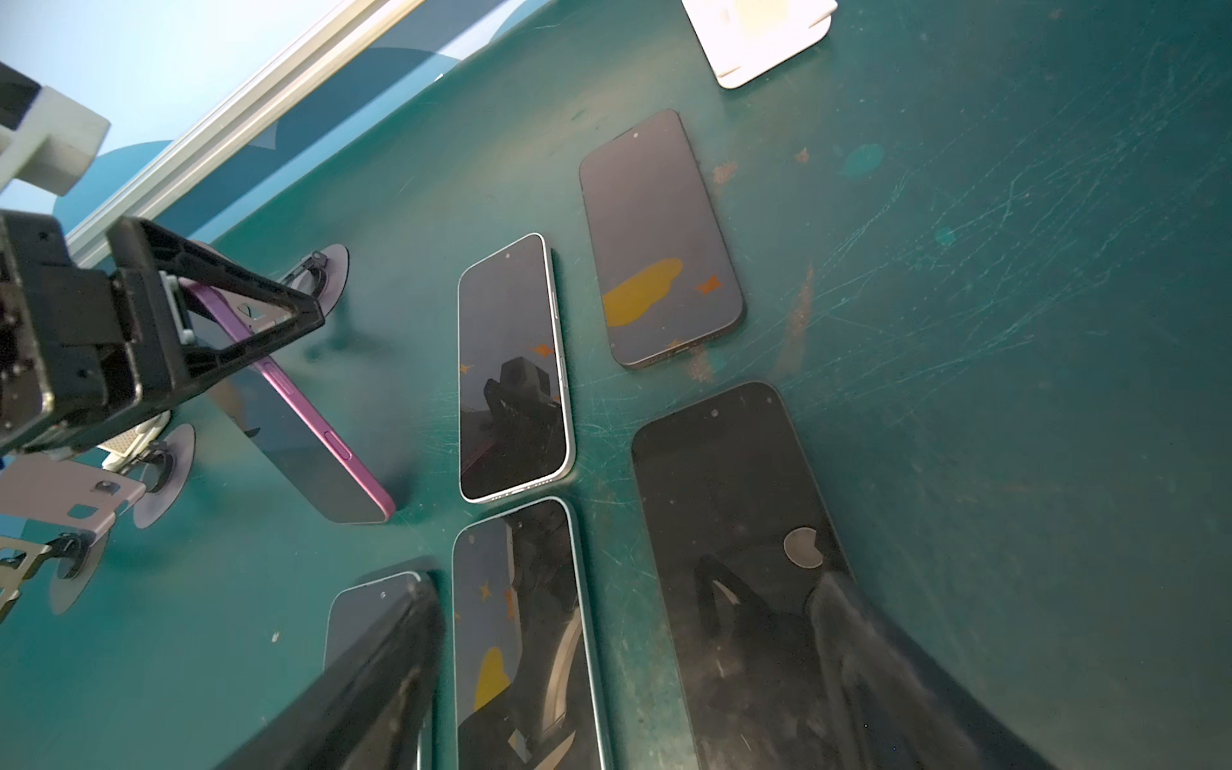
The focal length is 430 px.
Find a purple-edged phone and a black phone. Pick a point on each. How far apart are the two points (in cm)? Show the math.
Purple-edged phone: pixel (299, 428), depth ≈ 22.2 cm
Black phone: pixel (733, 534), depth ≈ 16.9 cm
Gap across the image ≈ 21.1 cm
Depth gap = 22.2 - 16.9 = 5.3 cm
Total distance = √(gap across the image² + depth gap²) = √(21.1² + 5.3²) = 21.8 cm
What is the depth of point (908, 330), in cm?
17.4
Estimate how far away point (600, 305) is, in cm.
24.8
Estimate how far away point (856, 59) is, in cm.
23.1
